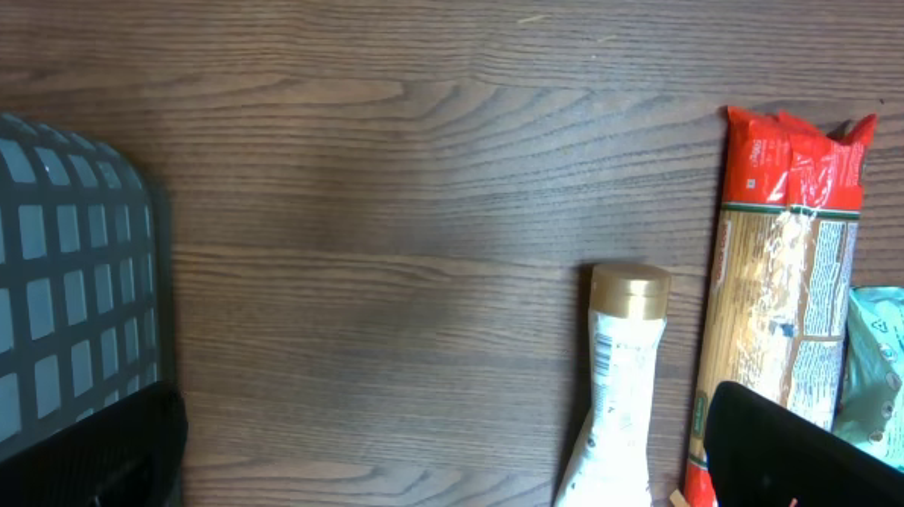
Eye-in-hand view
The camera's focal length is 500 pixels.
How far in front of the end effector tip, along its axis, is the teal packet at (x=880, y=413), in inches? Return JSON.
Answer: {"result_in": 6.6}
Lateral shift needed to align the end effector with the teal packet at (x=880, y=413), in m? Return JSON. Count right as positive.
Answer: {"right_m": 0.292}
